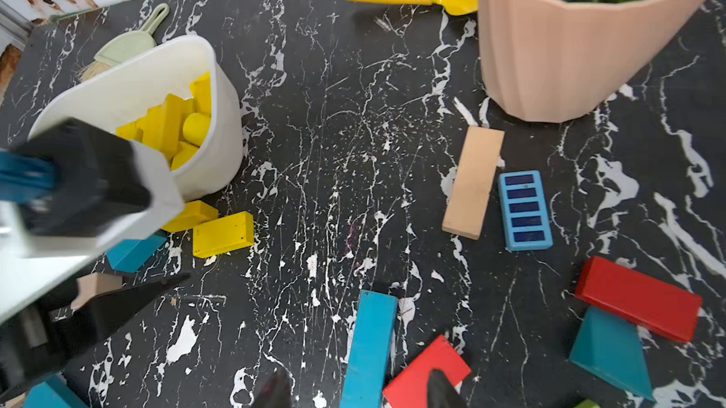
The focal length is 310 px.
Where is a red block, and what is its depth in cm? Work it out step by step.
Pixel: (622, 291)
Endpoints: (630, 321), (648, 276)
Size in pixels = sqrt((648 - 630)^2 + (321 - 276)^2) = 48 px
Actual size: about 3.0 cm
Depth = focal length * actual size / size in pixels = 310 * 3.0 / 48 = 19.4 cm
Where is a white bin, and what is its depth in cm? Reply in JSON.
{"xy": [112, 100], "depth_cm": 36.5}
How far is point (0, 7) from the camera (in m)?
0.549
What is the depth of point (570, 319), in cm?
22.0
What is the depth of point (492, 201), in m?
0.258
